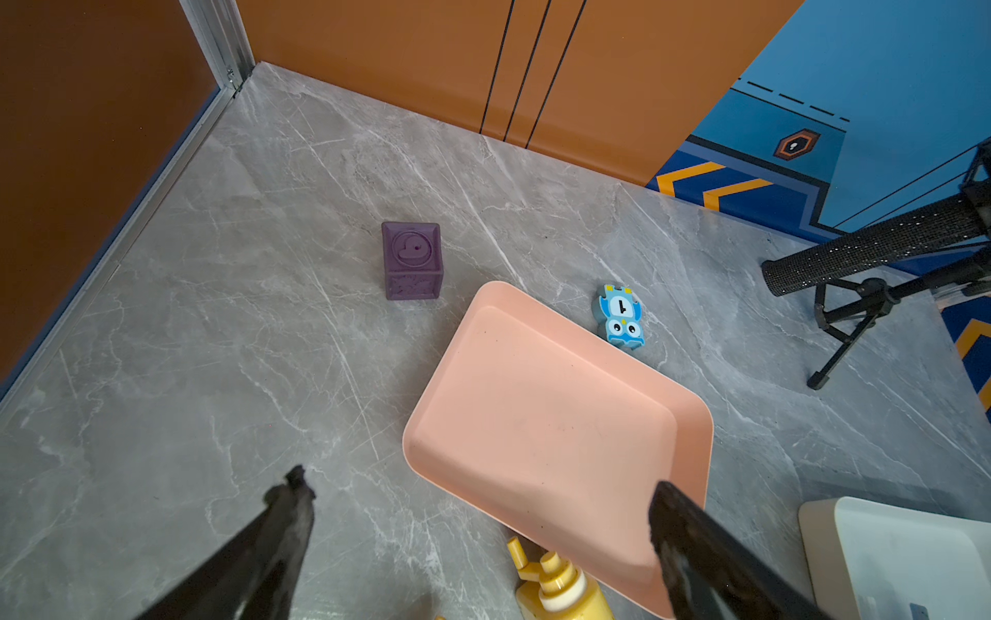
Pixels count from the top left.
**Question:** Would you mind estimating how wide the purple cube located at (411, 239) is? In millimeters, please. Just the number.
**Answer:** 53

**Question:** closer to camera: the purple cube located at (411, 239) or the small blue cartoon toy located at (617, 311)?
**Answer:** purple cube

